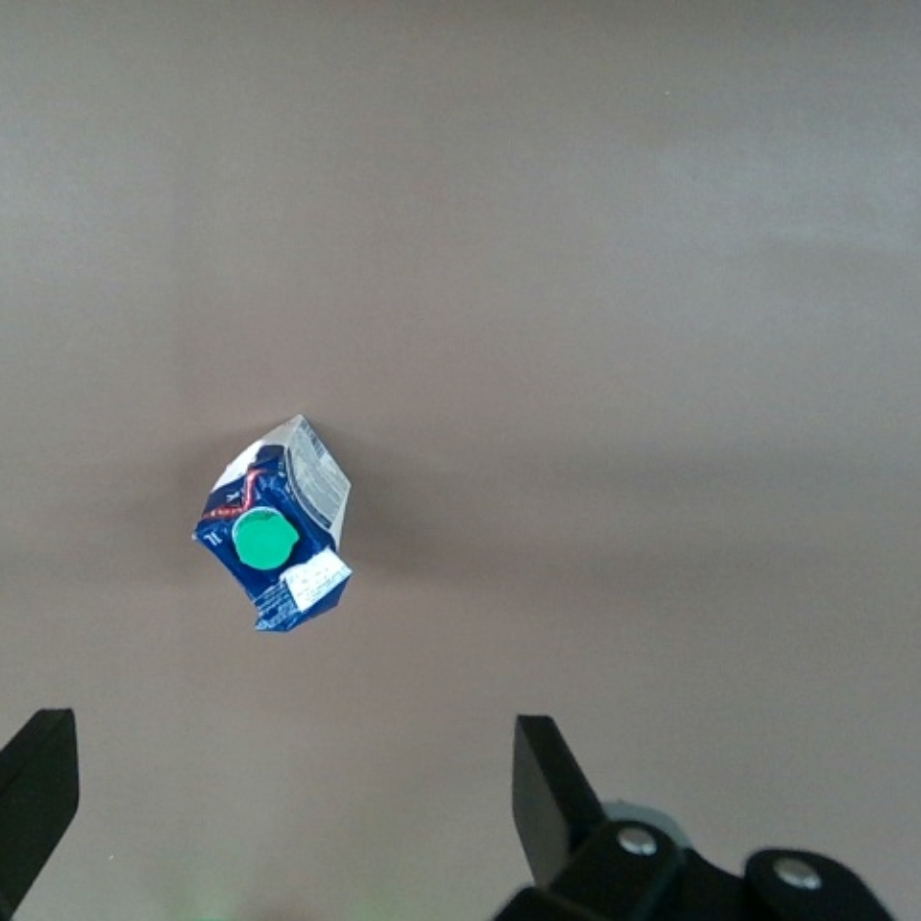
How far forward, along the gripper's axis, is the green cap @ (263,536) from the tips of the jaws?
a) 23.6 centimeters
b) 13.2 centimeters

a) 23.6 centimeters

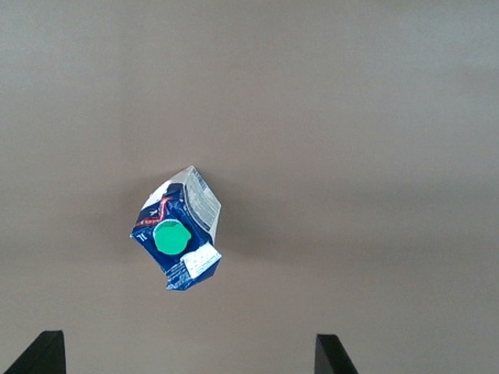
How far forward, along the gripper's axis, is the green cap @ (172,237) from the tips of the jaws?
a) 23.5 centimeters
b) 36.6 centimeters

a) 23.5 centimeters

